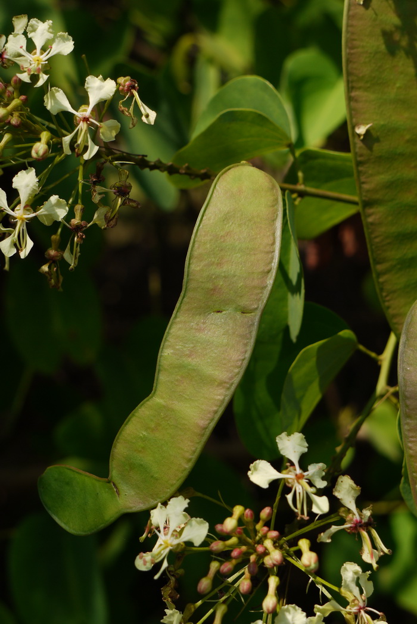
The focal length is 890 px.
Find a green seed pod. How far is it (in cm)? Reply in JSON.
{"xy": [186, 358], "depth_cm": 26.0}
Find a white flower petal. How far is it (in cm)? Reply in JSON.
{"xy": [347, 492], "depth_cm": 25.9}
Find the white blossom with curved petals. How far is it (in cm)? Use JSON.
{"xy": [293, 476], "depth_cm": 25.7}
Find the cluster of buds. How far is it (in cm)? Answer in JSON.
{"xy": [247, 552], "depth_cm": 25.7}
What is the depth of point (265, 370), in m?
0.301
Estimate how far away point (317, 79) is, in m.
0.401
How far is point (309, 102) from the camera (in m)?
0.399
